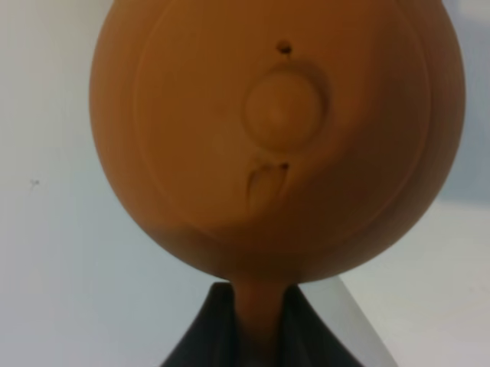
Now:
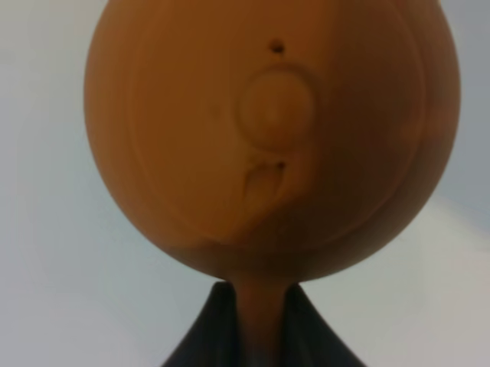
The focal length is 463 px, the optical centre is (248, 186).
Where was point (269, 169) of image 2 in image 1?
moved
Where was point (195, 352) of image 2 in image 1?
on the gripper
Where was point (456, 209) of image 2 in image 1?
out of view
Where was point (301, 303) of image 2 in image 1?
on the gripper
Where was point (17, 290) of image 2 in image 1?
out of view
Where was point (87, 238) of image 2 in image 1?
[158, 345]
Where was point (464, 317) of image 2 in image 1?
out of view
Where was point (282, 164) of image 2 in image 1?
moved
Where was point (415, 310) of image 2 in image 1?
out of view
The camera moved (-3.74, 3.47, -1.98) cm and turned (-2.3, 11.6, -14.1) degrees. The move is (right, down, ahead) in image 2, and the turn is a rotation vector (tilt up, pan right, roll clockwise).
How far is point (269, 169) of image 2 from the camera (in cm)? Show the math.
In image 1: it moved, so can't triangulate
Estimated depth ≈ 9.4 cm
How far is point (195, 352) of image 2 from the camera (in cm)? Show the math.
In image 1: it moves with the camera, so can't triangulate
Estimated depth ≈ 8.7 cm
